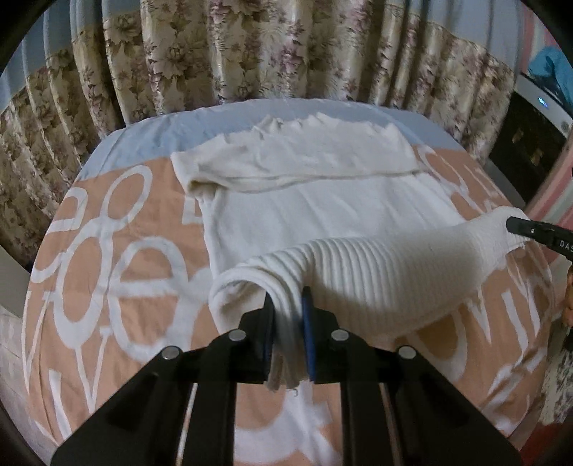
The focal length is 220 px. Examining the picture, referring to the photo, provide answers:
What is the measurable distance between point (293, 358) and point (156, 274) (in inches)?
7.10

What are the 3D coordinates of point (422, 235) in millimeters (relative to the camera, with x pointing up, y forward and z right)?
(0, 160, 114)

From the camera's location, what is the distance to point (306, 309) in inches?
3.69

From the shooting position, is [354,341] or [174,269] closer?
[354,341]

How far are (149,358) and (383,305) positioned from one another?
201 mm

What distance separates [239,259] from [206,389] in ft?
0.561

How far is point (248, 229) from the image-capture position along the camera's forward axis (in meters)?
0.242

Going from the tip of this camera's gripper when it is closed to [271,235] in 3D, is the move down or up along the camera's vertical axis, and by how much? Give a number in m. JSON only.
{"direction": "up", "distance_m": 0.035}

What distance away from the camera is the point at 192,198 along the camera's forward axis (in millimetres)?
277

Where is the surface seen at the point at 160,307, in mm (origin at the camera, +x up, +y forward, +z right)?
(-71, 185, -125)

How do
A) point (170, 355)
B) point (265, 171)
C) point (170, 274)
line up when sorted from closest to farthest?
point (170, 355)
point (170, 274)
point (265, 171)

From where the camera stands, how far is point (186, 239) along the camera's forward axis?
237 mm

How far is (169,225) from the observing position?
248mm

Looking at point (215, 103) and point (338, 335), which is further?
point (215, 103)

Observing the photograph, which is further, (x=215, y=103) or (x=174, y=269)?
(x=215, y=103)

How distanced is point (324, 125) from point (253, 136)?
0.156 metres

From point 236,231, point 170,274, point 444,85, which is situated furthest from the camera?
point 444,85

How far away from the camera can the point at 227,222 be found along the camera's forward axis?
0.245m

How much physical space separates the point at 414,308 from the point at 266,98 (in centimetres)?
83.3

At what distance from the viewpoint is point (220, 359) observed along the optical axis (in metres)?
0.063

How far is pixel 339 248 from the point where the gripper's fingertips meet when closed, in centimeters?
4.4

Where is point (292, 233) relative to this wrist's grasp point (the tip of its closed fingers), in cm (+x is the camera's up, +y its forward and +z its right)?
(3.7, 11.0, 0.7)

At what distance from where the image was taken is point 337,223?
9.94 inches

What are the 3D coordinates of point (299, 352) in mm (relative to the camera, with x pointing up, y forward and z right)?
(-58, 98, 7)

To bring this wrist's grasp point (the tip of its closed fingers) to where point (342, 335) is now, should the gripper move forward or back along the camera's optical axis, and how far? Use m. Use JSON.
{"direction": "back", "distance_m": 0.055}

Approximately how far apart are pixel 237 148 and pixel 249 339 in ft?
1.020

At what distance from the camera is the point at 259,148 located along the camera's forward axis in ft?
1.104
